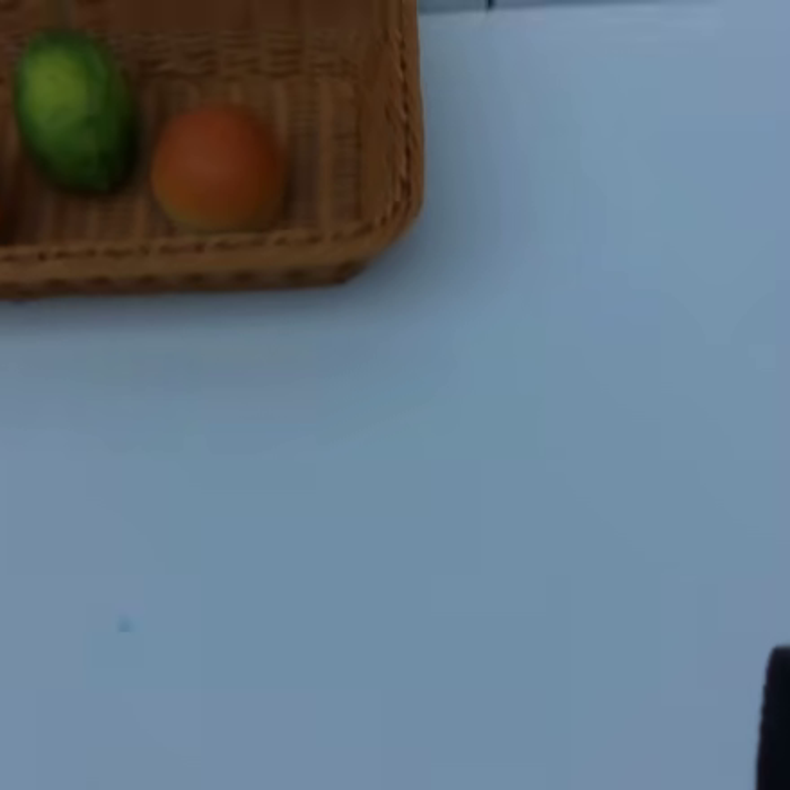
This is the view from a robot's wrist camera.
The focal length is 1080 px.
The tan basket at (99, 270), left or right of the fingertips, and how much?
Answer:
10.1 centimetres to the left
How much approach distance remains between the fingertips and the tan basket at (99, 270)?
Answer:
38.7 centimetres
